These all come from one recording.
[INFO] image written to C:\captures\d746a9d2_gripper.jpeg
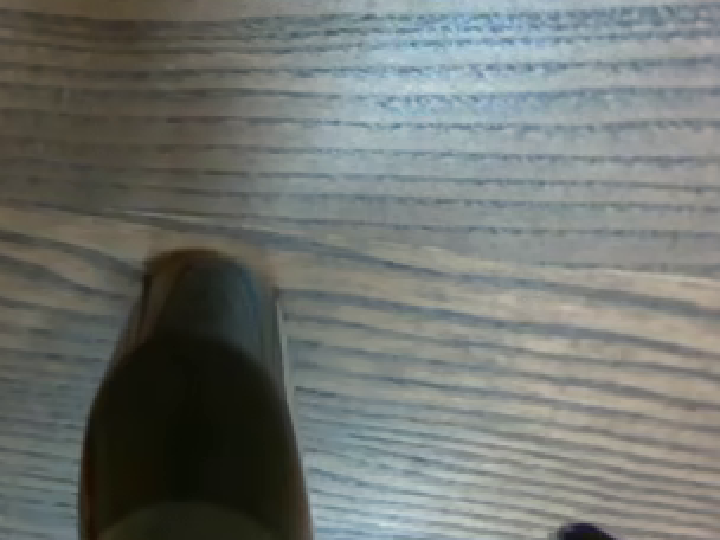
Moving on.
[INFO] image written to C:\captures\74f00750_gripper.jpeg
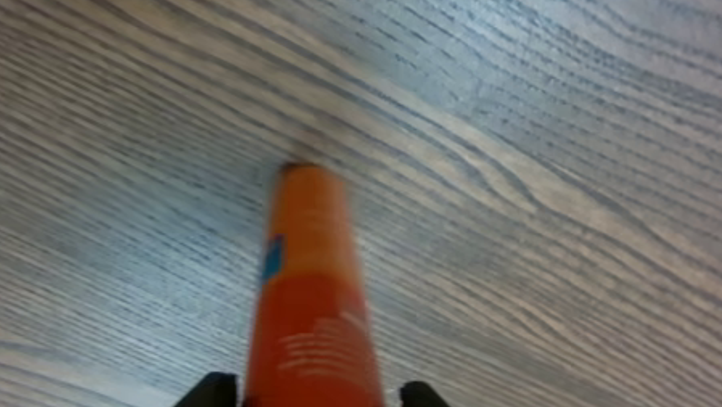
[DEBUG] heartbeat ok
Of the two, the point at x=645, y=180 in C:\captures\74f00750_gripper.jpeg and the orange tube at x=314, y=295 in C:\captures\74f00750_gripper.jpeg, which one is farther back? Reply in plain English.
Between the point at x=645, y=180 in C:\captures\74f00750_gripper.jpeg and the orange tube at x=314, y=295 in C:\captures\74f00750_gripper.jpeg, the more distant from the lens is the point at x=645, y=180 in C:\captures\74f00750_gripper.jpeg.

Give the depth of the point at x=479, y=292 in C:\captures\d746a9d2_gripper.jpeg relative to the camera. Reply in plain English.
The distance between the camera and the point at x=479, y=292 in C:\captures\d746a9d2_gripper.jpeg comes out to 6.9 in.

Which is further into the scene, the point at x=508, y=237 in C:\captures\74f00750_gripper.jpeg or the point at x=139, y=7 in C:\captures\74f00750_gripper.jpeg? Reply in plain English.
Seen from the camera, of the point at x=508, y=237 in C:\captures\74f00750_gripper.jpeg and the point at x=139, y=7 in C:\captures\74f00750_gripper.jpeg the further one is the point at x=508, y=237 in C:\captures\74f00750_gripper.jpeg.

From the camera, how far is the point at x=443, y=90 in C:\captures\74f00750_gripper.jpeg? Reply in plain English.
The camera sees the point at x=443, y=90 in C:\captures\74f00750_gripper.jpeg at a depth of 7.0 in.

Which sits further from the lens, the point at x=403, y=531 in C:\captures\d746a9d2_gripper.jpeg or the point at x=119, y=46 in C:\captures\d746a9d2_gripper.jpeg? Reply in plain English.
Between the point at x=119, y=46 in C:\captures\d746a9d2_gripper.jpeg and the point at x=403, y=531 in C:\captures\d746a9d2_gripper.jpeg, the object deeper in the scene is the point at x=403, y=531 in C:\captures\d746a9d2_gripper.jpeg.

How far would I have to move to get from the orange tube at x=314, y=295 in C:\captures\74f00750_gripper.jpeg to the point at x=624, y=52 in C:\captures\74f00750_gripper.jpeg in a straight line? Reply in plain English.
The orange tube at x=314, y=295 in C:\captures\74f00750_gripper.jpeg and the point at x=624, y=52 in C:\captures\74f00750_gripper.jpeg sit about 5.3 in from each other.

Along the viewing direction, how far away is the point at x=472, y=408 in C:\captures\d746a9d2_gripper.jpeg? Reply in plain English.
Seen from the camera, the point at x=472, y=408 in C:\captures\d746a9d2_gripper.jpeg lies at a depth of 7.2 in.

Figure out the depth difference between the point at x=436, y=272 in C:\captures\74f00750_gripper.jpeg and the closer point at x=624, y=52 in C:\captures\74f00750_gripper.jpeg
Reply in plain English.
The depth gap between the point at x=624, y=52 in C:\captures\74f00750_gripper.jpeg and the farther point at x=436, y=272 in C:\captures\74f00750_gripper.jpeg is 1.1 in.

